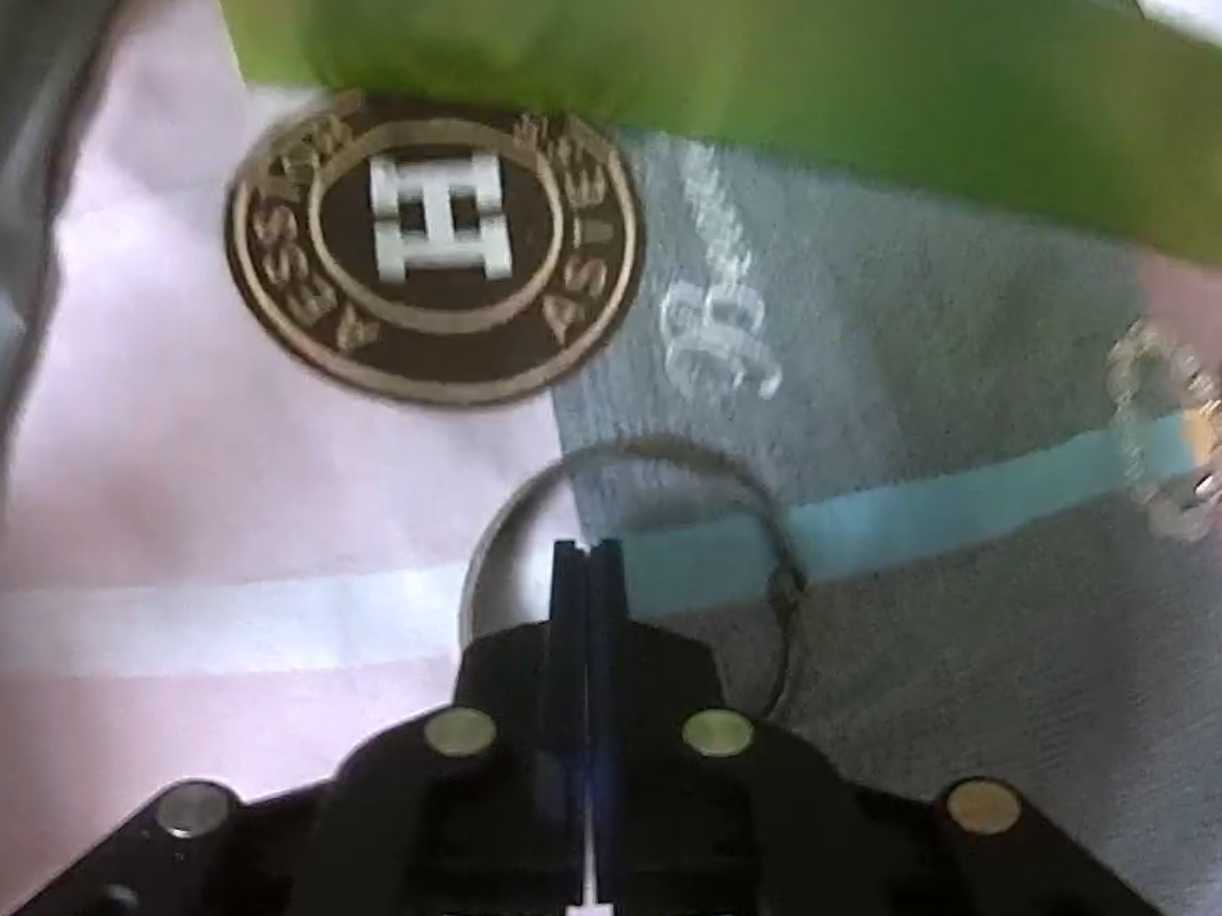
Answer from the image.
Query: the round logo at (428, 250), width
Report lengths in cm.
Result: The real-world width of the round logo at (428, 250) is close to 8.0 centimeters.
